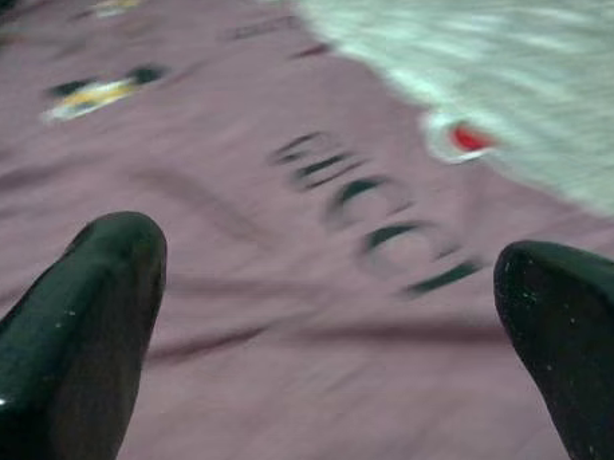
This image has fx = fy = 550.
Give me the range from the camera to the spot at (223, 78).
55.5 cm
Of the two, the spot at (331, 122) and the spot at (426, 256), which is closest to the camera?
the spot at (426, 256)
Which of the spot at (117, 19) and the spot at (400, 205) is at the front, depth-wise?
the spot at (400, 205)
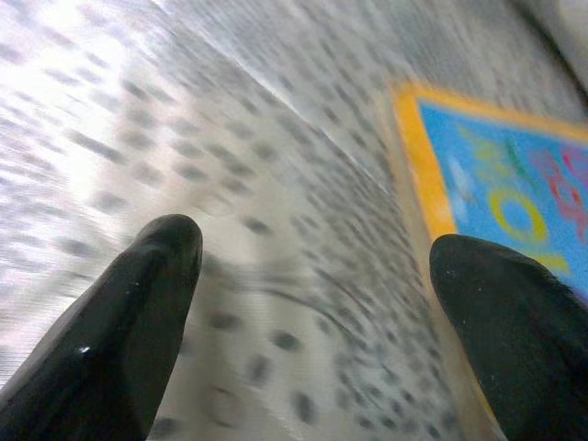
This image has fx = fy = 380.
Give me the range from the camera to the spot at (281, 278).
11.5 cm
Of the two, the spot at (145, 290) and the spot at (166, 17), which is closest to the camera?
the spot at (145, 290)
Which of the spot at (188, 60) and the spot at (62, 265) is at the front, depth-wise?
the spot at (62, 265)
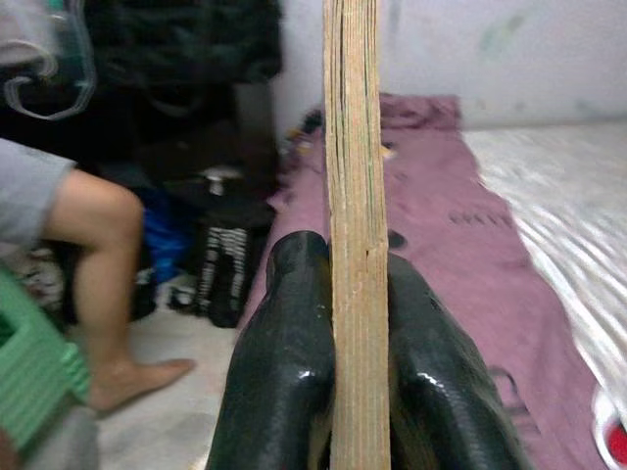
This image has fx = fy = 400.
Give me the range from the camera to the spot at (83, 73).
93.4 cm
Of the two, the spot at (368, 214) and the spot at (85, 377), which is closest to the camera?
the spot at (368, 214)
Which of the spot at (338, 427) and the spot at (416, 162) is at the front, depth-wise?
the spot at (338, 427)
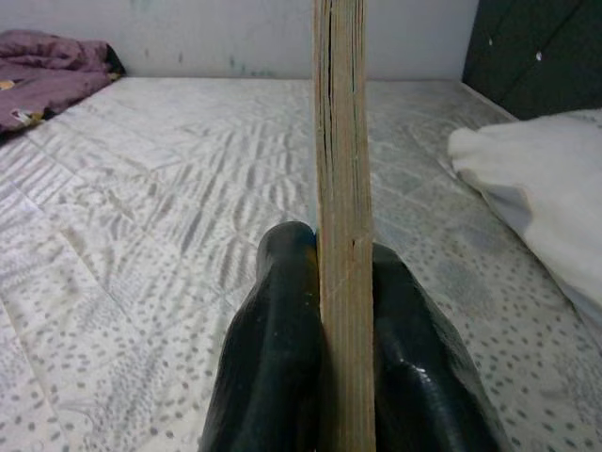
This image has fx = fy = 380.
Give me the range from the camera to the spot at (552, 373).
39.2 cm
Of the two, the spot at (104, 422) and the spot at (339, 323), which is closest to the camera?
the spot at (339, 323)
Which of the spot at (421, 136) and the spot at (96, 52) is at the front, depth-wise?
the spot at (421, 136)
